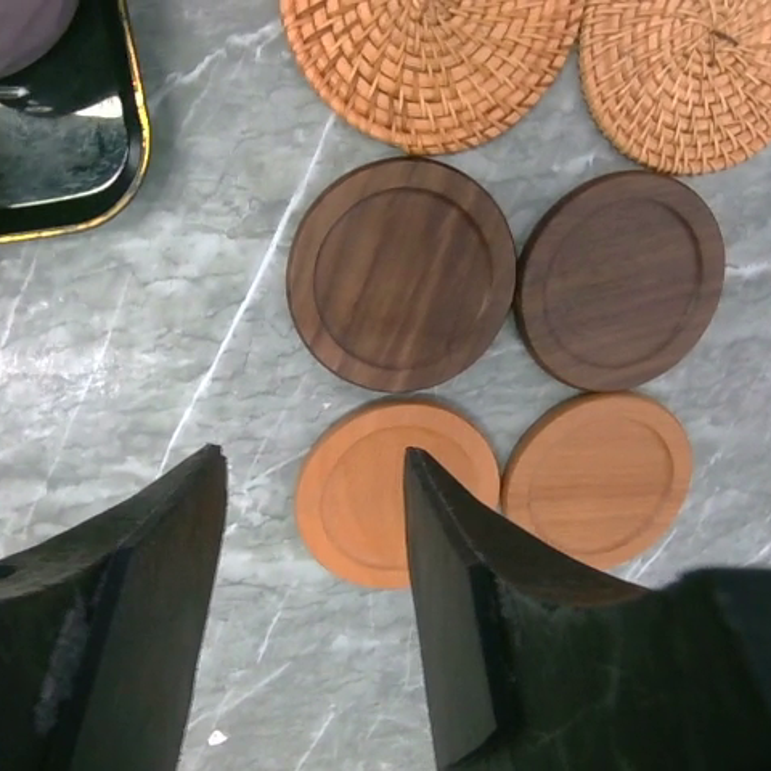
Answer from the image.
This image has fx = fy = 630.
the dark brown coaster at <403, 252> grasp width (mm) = 87
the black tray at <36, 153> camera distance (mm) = 214
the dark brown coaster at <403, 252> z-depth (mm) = 239
